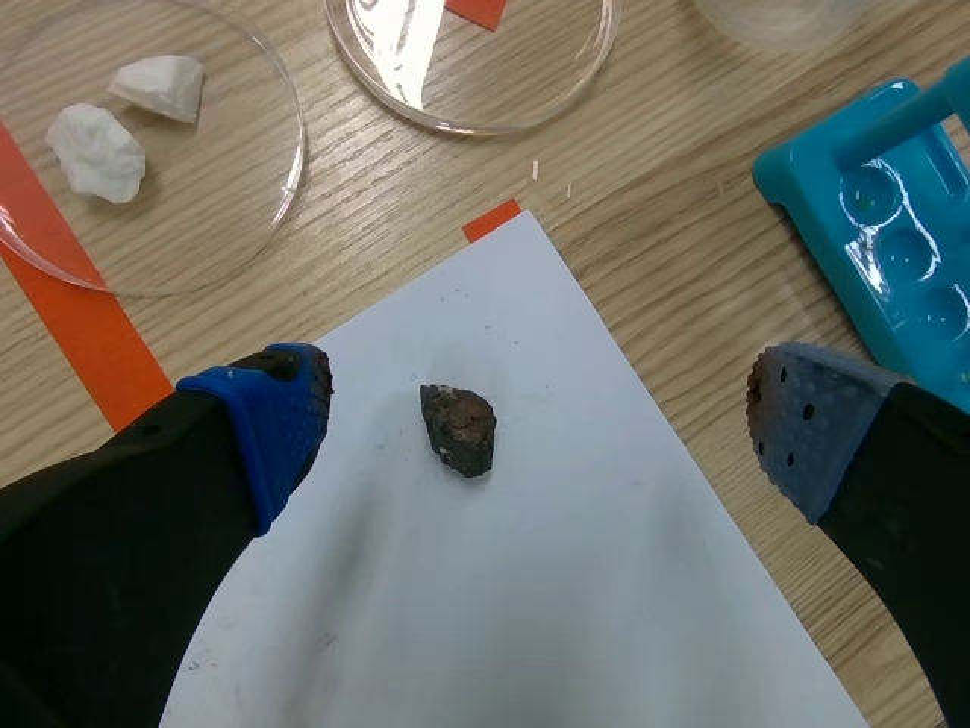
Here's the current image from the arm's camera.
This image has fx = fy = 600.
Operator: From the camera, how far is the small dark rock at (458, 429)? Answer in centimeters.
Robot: 15.8cm
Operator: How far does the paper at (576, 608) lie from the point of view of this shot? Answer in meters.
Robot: 0.178m
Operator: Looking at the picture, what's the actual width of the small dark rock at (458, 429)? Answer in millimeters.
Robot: 18mm
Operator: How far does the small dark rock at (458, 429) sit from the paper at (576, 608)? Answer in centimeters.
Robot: 6.8cm
